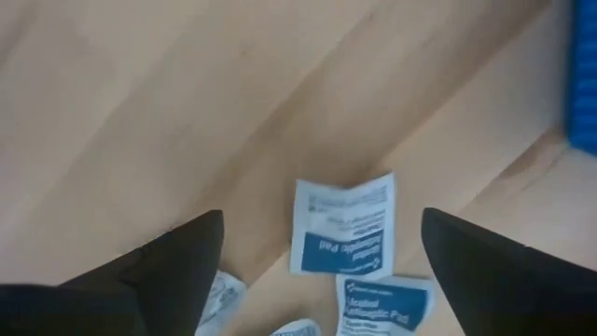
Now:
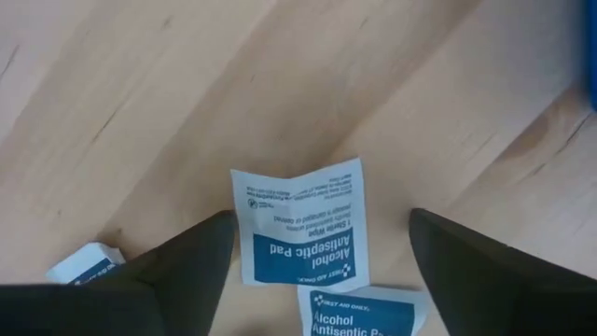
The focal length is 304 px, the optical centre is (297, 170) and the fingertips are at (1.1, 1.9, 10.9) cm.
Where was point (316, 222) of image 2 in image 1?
[360, 224]
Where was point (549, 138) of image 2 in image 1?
[537, 163]
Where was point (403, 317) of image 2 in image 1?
[417, 301]
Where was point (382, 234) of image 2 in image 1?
[405, 234]
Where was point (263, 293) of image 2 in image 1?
[308, 281]
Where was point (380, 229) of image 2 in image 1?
[404, 230]
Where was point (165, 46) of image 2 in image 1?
[242, 72]
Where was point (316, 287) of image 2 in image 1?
[351, 276]
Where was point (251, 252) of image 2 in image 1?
[301, 247]
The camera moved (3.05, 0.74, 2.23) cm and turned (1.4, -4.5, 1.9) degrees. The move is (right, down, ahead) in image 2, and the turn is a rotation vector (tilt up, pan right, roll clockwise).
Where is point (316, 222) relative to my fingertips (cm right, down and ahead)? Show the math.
Match in image 1: (360, 224)
Lens distortion: small
With the camera's turn undone = (360, 224) rotated by (-1.4, 4.5, -1.9) degrees = (388, 230)
Parallax in x = 388 - 316 = 72 px
Pixels from centre = 388 - 297 = 91 px
Depth = (focal length * move right - pixels from centre * move ahead) / parallax = (304 * 3.05 - 91 * 2.23) / 72 = (927.2 - 202.93) / 72 = 724.27 / 72 = 10.1 cm
Right of the camera = (x - centre x) * depth / focal length = (316 - 297) * 10.1 / 304 = 0.6 cm
Down from the camera = (y - centre y) * depth / focal length = (222 - 170) * 10.1 / 304 = 1.7 cm
From the fingertips = (right, down, depth) - fingertips = (0.6, 1.7, 10.1) - (1.1, 1.9, 10.9) = (-0.5, -0.2, -0.8) cm
If I closed now, would that point be between the fingertips? yes
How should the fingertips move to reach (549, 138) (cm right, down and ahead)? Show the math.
Match in image 1: (537, 163)
Lens distortion: small
With the camera's turn undone = (537, 163) rotated by (-1.4, 4.5, -1.9) degrees = (578, 161)
Parallax in x = 578 - 549 = 29 px
Pixels from centre = 578 - 297 = 281 px
Depth = (focal length * move right - pixels from centre * move ahead) / parallax = (304 * 3.05 - 281 * 2.23) / 29 = (927.2 - 626.63) / 29 = 300.57 / 29 = 10.4 cm
Right of the camera: about 8.8 cm
Down from the camera: about -1.1 cm
From the fingertips = (right, down, depth) - fingertips = (8.8, -1.1, 10.4) - (1.1, 1.9, 10.9) = (7.7, -3.0, -0.5) cm
If I closed now, would that point be between the fingertips? no
